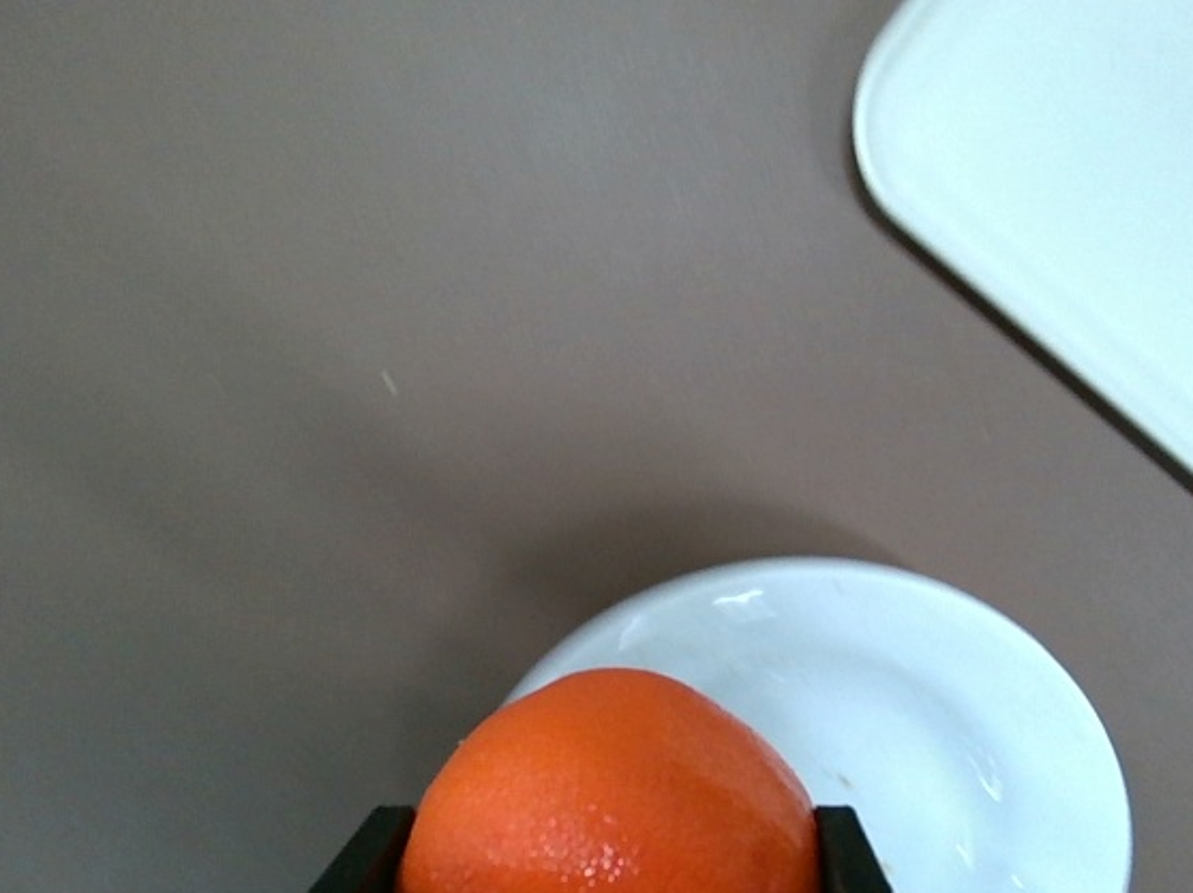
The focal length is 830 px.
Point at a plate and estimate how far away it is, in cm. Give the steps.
Location: (939, 731)
Edge pixels: (634, 596), (1132, 850)
Size in pixels = √((1132 − 634)² + (850 − 596)²) = 559 px
Actual size ≈ 18.0 cm
Depth = focal length × actual size / size in pixels = 830 × 18.0 / 559 = 26.7 cm
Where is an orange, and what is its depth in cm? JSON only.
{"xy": [607, 846], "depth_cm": 12.1}
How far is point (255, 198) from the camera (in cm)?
24.9
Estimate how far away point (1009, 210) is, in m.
0.254
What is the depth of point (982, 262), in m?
0.257
